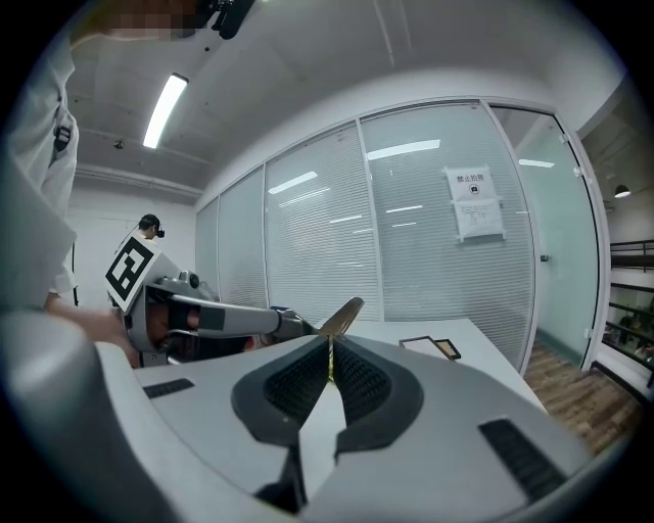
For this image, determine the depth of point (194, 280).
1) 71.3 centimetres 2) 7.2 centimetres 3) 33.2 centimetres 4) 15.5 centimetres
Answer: 4
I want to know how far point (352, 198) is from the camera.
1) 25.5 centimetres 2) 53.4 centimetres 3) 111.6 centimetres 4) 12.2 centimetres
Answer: 3
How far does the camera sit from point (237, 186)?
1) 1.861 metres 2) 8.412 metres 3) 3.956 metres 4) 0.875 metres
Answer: 1
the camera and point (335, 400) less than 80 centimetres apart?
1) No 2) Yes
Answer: 2
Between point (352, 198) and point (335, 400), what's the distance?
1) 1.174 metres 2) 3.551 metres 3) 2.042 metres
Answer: 1
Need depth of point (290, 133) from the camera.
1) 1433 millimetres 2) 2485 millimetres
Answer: 1
